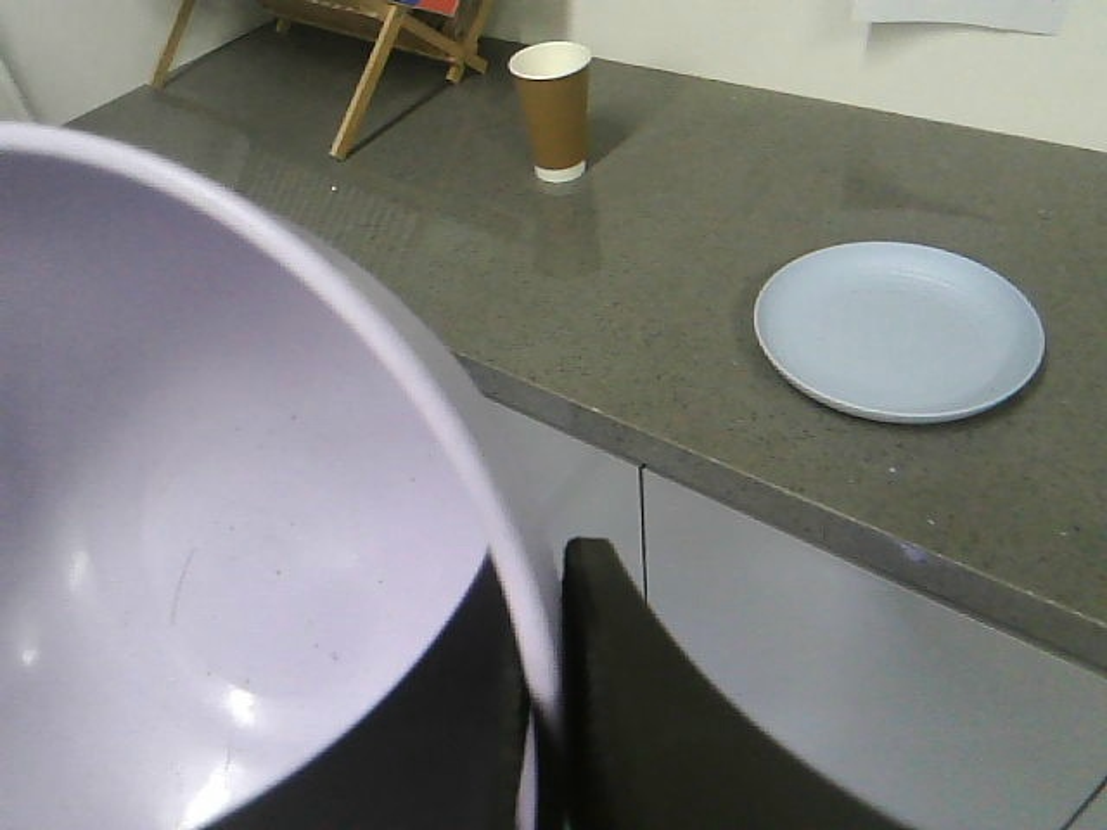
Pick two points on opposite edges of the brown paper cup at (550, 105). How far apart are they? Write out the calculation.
Real size ≈ 14.9 cm
Endpoints: (550, 42), (550, 180)
Apparent size = 180 − 42 = 138 px
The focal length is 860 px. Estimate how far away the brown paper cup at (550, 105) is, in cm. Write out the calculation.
Depth = focal length × real size / apparent size = 860 × 14.9 / 138 = 92.9 cm
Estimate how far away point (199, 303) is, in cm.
14.5
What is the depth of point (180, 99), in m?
1.30
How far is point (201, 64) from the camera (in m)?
1.38
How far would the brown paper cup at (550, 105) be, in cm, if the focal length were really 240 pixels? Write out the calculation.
Depth = focal length × real size / apparent size = 240 × 14.9 / 138 = 25.9 cm
